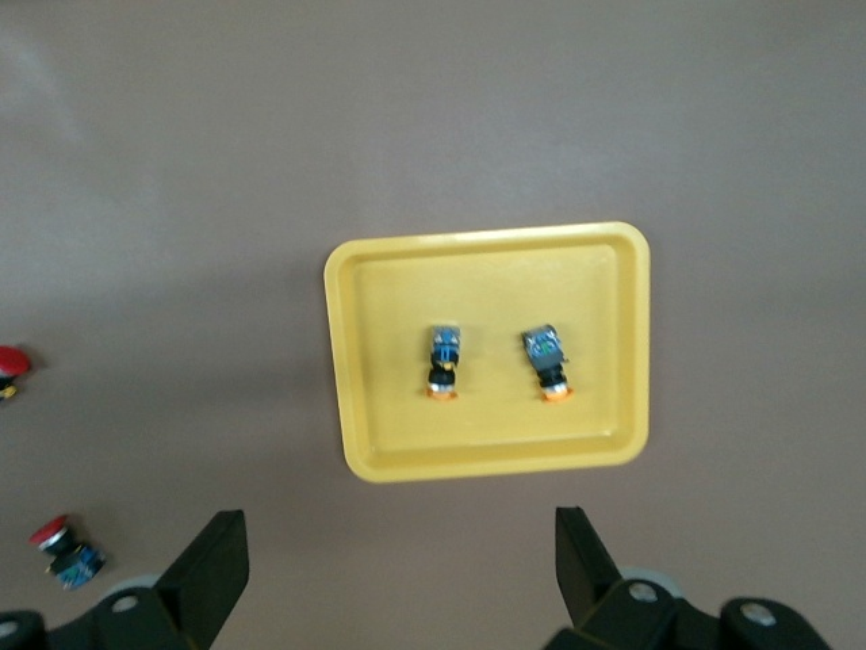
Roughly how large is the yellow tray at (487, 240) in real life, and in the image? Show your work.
True size: about 33.4 cm
Opposite edges: (333, 364), (649, 341)
Size in the image = sqrt((649 - 333)^2 + (364 - 341)^2) = 317 px
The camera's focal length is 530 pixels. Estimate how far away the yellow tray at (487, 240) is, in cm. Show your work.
Distance from the camera = focal length * true size / size in the image = 530 * 33.4 / 317 = 55.8 cm
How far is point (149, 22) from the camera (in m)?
0.513
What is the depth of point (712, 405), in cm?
59.2
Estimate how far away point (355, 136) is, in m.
0.535
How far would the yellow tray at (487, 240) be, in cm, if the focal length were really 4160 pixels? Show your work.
Distance from the camera = focal length * true size / size in the image = 4160 * 33.4 / 317 = 438.3 cm
